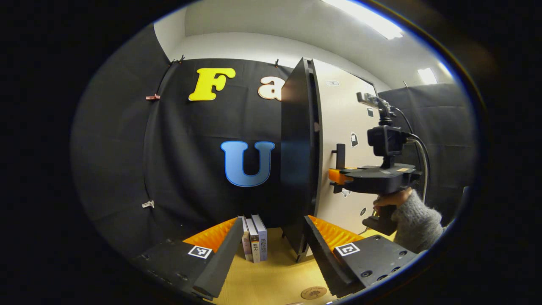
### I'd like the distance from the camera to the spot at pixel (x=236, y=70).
30.3 in

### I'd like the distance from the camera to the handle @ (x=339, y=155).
13.4 in

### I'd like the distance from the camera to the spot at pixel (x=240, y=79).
30.8 in

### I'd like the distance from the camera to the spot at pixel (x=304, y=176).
16.2 in

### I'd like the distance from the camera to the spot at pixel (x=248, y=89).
31.6 in

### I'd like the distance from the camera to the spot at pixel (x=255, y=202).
31.2 in

